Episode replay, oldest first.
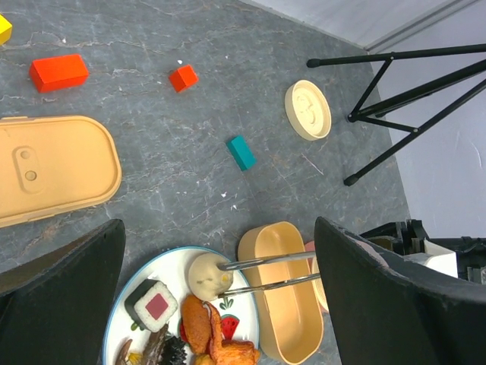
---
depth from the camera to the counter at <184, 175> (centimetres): 43.7
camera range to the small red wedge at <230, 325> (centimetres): 42.4
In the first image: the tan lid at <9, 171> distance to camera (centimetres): 29.6
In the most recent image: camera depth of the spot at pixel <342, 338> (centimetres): 11.6
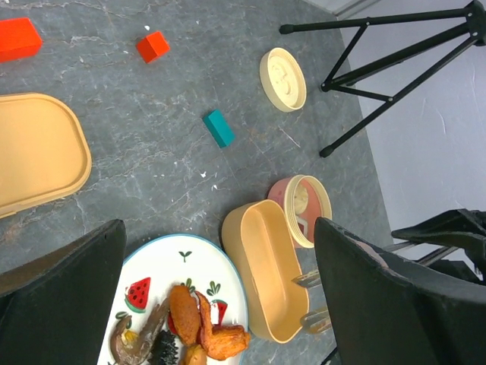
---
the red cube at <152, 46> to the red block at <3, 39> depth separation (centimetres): 11.8
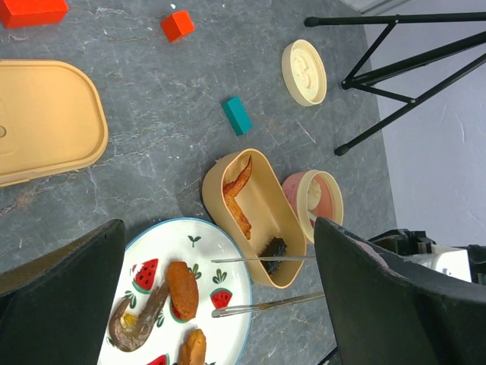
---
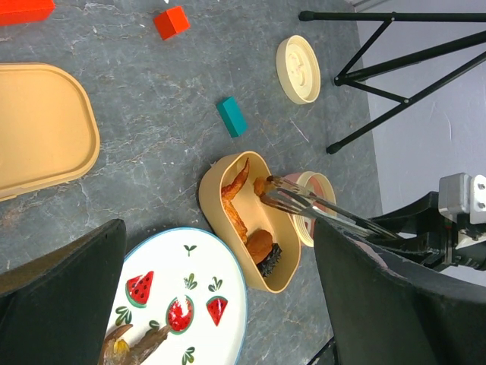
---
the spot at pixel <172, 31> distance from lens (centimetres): 36.2
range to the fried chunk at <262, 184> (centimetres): 42.7
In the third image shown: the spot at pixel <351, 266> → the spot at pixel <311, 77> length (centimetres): 57.1
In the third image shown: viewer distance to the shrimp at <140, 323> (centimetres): 31.7
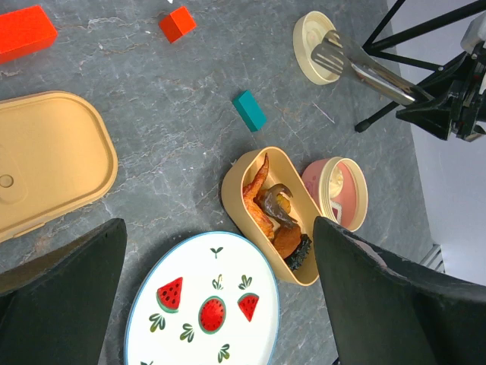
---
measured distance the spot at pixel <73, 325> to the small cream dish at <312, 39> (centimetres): 55.4
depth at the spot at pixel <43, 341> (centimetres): 7.6
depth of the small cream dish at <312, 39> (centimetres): 54.4
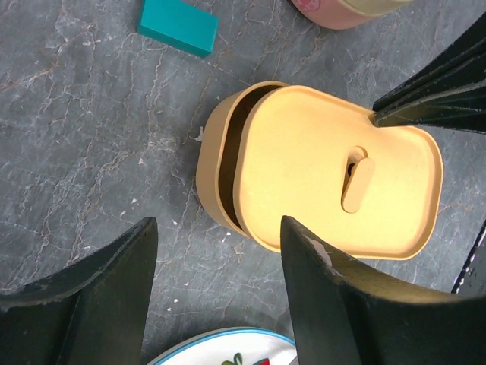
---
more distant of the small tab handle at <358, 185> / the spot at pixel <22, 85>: small tab handle at <358, 185>
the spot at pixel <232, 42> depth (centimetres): 24.2
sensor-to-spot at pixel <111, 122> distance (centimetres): 20.3
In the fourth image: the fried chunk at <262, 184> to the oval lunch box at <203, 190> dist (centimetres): 8.3
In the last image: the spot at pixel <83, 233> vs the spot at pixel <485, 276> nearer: spot at pixel <83, 233>
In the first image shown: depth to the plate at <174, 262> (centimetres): 38.5
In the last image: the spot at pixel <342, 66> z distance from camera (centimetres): 29.7
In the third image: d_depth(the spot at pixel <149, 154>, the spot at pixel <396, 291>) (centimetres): 27.9
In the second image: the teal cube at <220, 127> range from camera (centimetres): 46.2
